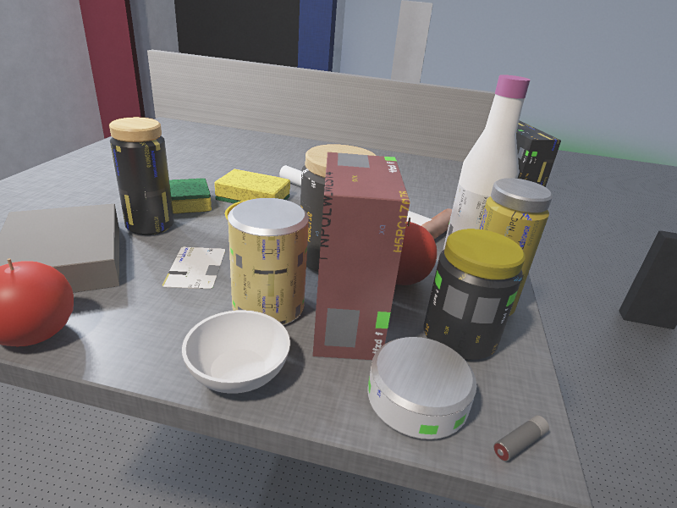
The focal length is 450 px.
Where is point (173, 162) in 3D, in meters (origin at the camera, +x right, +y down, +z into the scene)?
(-0.296, -0.164, 0.805)

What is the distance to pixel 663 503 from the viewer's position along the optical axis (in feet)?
4.348

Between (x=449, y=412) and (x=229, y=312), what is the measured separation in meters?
0.206

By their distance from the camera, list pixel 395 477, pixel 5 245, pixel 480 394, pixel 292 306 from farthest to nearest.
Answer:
pixel 5 245, pixel 292 306, pixel 480 394, pixel 395 477

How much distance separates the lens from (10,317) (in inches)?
14.04

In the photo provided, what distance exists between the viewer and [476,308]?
0.389 meters

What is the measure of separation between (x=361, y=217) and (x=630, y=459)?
1603 mm

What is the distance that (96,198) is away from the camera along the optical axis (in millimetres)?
656

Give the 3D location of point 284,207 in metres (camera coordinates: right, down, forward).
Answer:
(-0.051, -0.044, 0.425)

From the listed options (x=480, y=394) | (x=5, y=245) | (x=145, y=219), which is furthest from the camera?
(x=145, y=219)

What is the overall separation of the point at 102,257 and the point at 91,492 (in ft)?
3.536

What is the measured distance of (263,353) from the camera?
403mm

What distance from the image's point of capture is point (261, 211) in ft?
1.362

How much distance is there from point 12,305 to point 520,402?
0.427 m

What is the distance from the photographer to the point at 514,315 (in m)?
0.494

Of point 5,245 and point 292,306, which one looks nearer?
point 292,306

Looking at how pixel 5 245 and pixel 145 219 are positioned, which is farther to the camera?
pixel 145 219

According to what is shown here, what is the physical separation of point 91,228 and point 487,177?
444mm

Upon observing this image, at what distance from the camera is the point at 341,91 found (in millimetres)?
935

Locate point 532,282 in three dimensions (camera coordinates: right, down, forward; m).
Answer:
(1.012, 0.148, 2.332)

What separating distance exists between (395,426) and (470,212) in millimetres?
256

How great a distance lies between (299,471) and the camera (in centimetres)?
131.8
